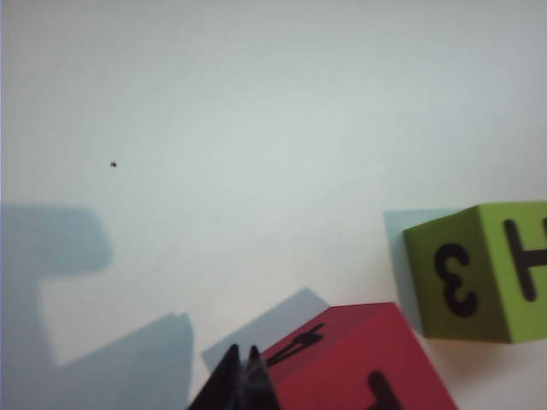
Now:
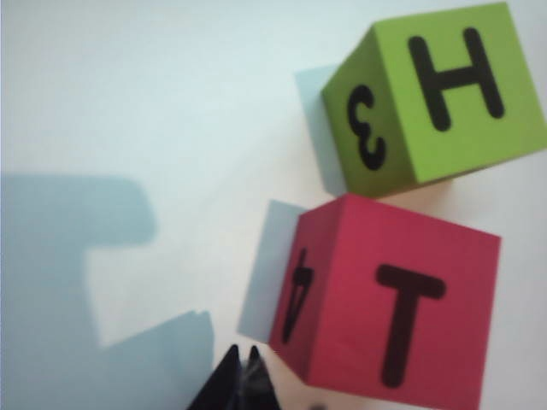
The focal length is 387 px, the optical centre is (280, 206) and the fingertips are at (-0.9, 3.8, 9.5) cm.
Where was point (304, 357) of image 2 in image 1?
out of view
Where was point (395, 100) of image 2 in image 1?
[494, 269]
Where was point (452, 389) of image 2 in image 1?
out of view
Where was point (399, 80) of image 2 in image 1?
[497, 253]
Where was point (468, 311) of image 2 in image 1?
out of view
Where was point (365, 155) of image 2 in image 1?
[451, 301]
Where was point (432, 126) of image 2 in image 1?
[522, 296]
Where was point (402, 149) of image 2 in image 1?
[497, 311]
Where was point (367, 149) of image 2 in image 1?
[455, 297]
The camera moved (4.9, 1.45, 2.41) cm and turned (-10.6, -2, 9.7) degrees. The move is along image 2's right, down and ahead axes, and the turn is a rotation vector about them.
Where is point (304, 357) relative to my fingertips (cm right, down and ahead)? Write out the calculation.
Match in image 1: out of view, so can't triangulate
Depth ≈ 10.3 cm
Right of the camera = (x - centre x) × depth / focal length = (304 - 280) × 10.3 / 387 = 0.6 cm
Down from the camera = (y - centre y) × depth / focal length = (357 - 206) × 10.3 / 387 = 4.0 cm
Offset = (right, down, depth) - fingertips = (0.6, 4.0, 10.3) - (-0.9, 3.8, 9.5) = (1.5, 0.2, 0.8) cm
If I closed now, would that point be between the fingertips? maybe
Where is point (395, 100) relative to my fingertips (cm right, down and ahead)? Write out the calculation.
Match in image 1: (494, 269)
Lens distortion: small
With the camera's turn undone = (494, 269) rotated by (10.6, 2, -9.7) degrees = (513, 159)
Disparity in x = 513 - 395 = 118 px
Pixels from centre = 513 - 280 = 233 px
Depth = (focal length × move right - pixels from centre × move ahead) / disparity = (387 × 4.9 - 233 × 2.41) / 118 = (1896.3 - 561.53) / 118 = 1334.77 / 118 = 11.3 cm
Right of the camera = (x - centre x) × depth / focal length = (395 - 280) × 11.3 / 387 = 3.4 cm
Down from the camera = (y - centre y) × depth / focal length = (100 - 206) × 11.3 / 387 = -3.1 cm
Offset = (right, down, depth) - fingertips = (3.4, -3.1, 11.3) - (-0.9, 3.8, 9.5) = (4.3, -6.9, 1.8) cm
If I closed now, would that point be between the fingertips? no
